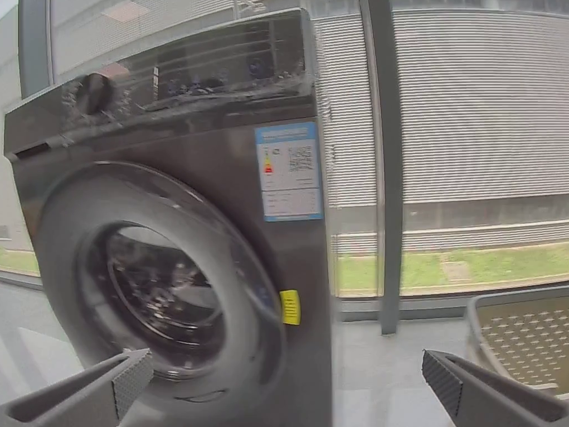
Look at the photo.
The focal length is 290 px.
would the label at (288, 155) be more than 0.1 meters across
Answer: No
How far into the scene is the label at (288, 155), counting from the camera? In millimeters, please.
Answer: I'd say 315 millimeters.
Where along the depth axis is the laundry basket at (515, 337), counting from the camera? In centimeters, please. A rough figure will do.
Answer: 50 centimeters or so.
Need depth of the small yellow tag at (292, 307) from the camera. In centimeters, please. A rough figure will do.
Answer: Looks like 37 centimeters.
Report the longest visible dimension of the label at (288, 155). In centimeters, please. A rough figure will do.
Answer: About 11 centimeters.
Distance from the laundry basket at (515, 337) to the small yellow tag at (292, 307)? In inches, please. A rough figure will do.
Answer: Roughly 21 inches in a straight line.
